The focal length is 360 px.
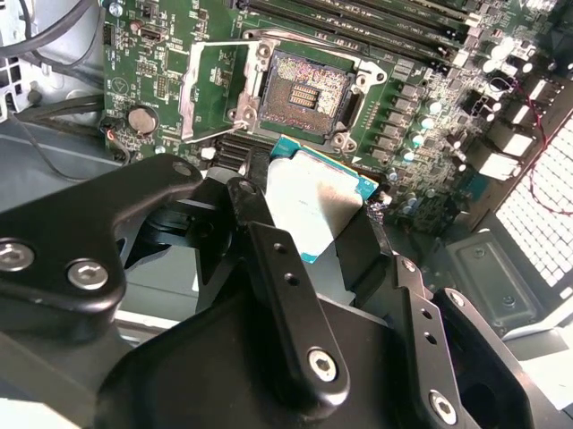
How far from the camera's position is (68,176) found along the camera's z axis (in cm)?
25.9

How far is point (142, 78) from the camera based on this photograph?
254 millimetres

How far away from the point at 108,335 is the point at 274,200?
8.7 centimetres

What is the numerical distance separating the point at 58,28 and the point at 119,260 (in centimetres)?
18.3

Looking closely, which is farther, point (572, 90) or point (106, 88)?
point (106, 88)

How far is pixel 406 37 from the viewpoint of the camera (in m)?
0.231

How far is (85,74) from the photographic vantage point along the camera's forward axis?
10.59 inches

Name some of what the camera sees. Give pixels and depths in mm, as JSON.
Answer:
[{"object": "green board", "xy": [153, 54], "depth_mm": 244}, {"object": "socket", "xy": [304, 94], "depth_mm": 255}]

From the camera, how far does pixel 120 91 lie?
0.260 metres

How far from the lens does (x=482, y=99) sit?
252 mm

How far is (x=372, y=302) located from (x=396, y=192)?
8.29 inches

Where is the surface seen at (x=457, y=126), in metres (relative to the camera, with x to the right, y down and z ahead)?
(0.131, -0.066, 0.269)

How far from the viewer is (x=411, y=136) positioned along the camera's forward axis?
27.0 centimetres

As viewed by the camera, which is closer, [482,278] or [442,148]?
[482,278]

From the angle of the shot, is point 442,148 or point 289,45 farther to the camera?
point 442,148

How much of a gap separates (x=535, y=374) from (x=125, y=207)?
0.765 feet

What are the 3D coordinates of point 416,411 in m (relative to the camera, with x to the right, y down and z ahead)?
(0.024, 0.037, 0.065)

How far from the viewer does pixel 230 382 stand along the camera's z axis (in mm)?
60
